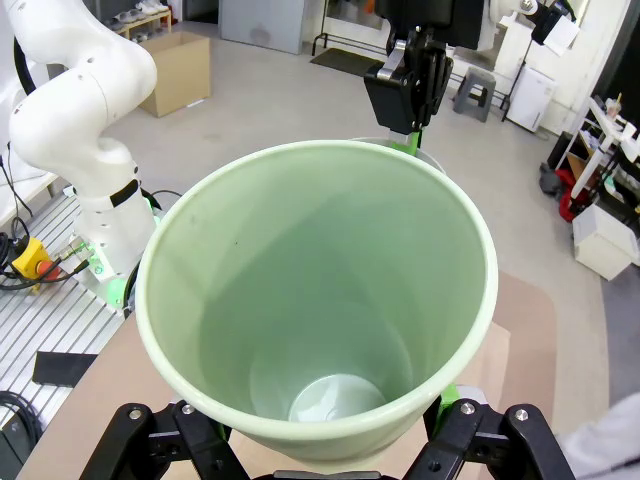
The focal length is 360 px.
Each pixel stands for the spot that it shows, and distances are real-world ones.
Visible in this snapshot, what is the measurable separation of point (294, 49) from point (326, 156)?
3793mm

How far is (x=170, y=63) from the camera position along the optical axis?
209.0cm

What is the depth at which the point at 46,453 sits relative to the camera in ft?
0.951

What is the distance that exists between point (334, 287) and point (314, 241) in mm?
24

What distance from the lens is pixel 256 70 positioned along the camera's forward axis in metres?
2.980

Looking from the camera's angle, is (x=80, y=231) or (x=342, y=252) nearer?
(x=342, y=252)

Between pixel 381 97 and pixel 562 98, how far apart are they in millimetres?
3792

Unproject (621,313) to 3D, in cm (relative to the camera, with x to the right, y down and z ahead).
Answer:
(184.9, 38.2, 166.7)

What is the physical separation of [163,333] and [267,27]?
395.3cm

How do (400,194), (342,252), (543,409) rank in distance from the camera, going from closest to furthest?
(400,194)
(342,252)
(543,409)

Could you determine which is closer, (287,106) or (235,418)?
(235,418)

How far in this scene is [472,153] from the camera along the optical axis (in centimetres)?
251.1

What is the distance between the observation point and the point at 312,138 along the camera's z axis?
2.294 m

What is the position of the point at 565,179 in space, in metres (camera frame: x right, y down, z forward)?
(1.838, -0.546, 2.271)

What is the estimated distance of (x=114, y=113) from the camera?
1.401 feet

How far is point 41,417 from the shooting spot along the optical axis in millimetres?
423

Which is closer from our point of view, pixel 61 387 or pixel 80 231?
pixel 61 387

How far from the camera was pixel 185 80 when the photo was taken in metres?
2.283

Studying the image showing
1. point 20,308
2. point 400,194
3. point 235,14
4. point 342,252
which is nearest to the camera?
point 400,194

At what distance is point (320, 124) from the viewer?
2440 millimetres

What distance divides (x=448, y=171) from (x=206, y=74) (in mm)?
1876

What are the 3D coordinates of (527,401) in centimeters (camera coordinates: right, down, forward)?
(28.7, 21.0, 42.1)

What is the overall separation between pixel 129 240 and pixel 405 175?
1.945 ft
